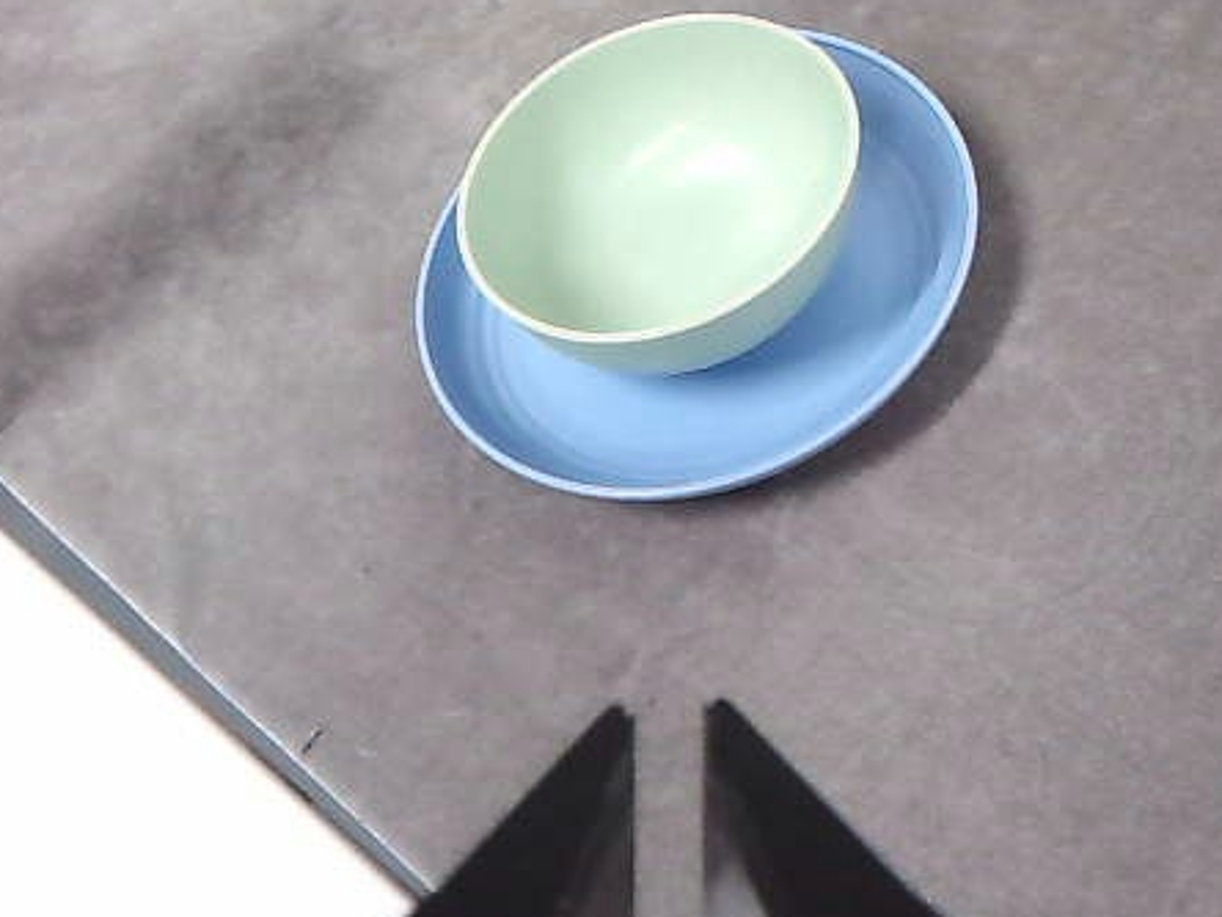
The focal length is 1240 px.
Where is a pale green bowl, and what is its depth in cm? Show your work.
Location: (656, 191)
Endpoints: (461, 192), (846, 192)
Apparent size = 846 - 461 = 385 px
True size ~ 12.9 cm
Depth = focal length * true size / apparent size = 1240 * 12.9 / 385 = 41.5 cm
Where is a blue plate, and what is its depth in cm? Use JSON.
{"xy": [590, 430], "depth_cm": 41.8}
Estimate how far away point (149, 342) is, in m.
0.51
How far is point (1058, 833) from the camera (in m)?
0.32
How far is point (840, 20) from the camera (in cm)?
48.8
